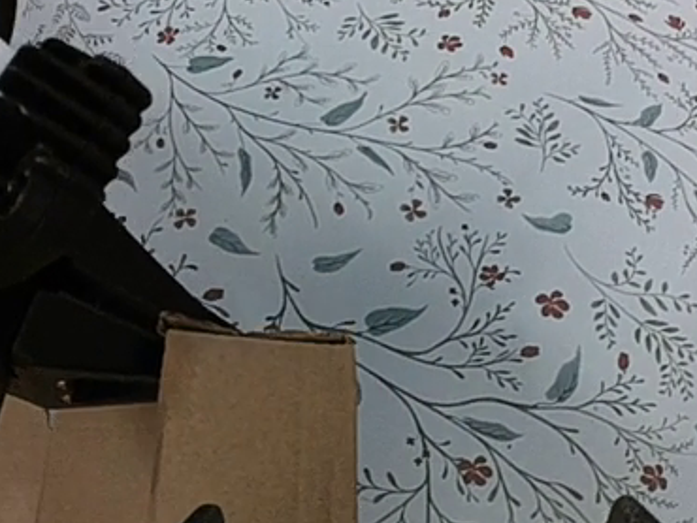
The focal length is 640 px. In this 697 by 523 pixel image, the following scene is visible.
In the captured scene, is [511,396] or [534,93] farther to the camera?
[534,93]

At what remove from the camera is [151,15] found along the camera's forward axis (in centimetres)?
45.8

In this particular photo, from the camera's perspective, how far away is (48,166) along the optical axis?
8.8cm

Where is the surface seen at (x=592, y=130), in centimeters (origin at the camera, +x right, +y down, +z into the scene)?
(15.0, -8.0, 37.2)

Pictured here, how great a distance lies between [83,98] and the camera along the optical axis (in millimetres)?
95

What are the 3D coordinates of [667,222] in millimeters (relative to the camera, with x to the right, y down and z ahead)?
(183, -20, 337)

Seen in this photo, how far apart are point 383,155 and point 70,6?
314mm

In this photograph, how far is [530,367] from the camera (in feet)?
1.015

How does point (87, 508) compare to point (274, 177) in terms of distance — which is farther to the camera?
point (274, 177)

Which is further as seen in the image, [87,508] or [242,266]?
[242,266]

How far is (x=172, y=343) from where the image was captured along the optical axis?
16.1 cm

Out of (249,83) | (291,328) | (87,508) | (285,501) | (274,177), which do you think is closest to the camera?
(285,501)

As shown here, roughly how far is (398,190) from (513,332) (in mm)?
105

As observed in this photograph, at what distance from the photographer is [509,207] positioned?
35.3 cm

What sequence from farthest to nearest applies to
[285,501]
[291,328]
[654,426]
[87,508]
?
1. [291,328]
2. [654,426]
3. [87,508]
4. [285,501]

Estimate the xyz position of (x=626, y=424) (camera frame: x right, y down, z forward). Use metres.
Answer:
(0.135, 0.083, 0.290)

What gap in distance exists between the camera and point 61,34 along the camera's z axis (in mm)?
463

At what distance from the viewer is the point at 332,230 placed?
0.356 m

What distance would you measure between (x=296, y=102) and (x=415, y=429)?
218 millimetres

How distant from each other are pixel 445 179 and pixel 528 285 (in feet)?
0.261

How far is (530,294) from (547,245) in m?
0.032

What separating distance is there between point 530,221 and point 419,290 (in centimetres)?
7.5

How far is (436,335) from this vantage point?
1.058 ft
